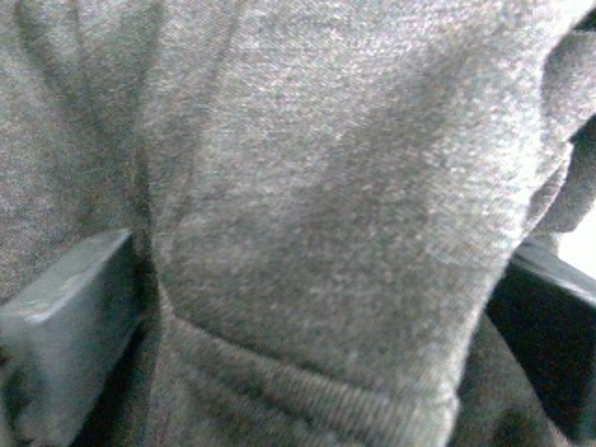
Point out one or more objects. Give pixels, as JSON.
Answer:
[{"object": "cloth", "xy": [317, 213]}]

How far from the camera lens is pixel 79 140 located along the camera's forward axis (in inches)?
3.51

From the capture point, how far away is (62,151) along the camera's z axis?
0.292ft

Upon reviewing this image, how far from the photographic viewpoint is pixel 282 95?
0.211ft

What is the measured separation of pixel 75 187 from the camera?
0.296ft
